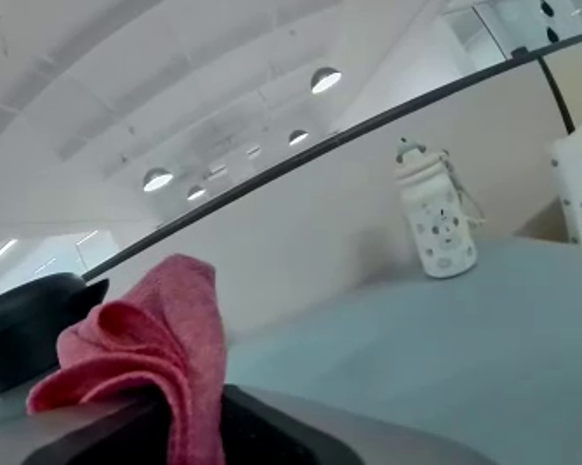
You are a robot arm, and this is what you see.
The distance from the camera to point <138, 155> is 460.7cm.
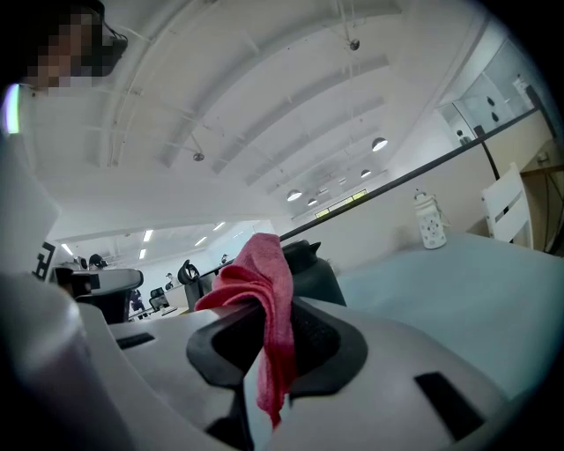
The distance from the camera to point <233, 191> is 392.9cm.
